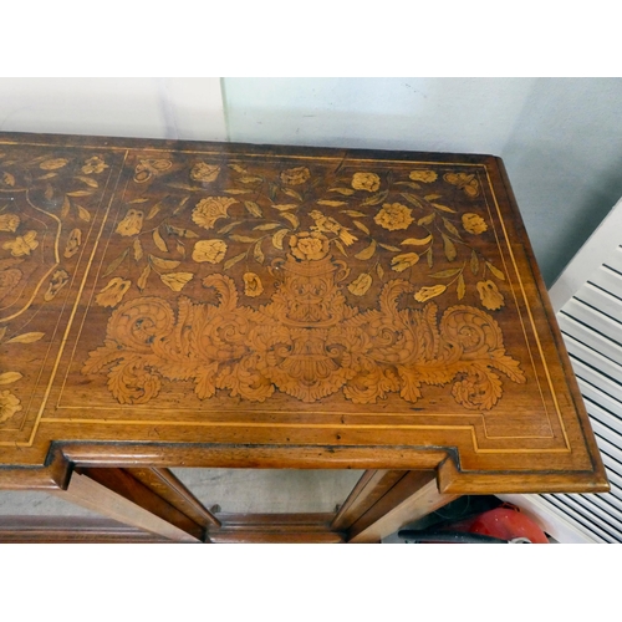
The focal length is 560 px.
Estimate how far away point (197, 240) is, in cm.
83.5
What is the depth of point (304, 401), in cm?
72.5
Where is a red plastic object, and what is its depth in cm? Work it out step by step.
Position in the image: (503, 525)
Opposite edges: (452, 525), (545, 534)
Size in pixels = sqrt((545 - 452)^2 + (534 - 525)^2) = 93 px
Real size: about 20.0 cm
Depth = focal length * real size / size in pixels = 560 * 20.0 / 93 = 120.4 cm
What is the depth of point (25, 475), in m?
0.679
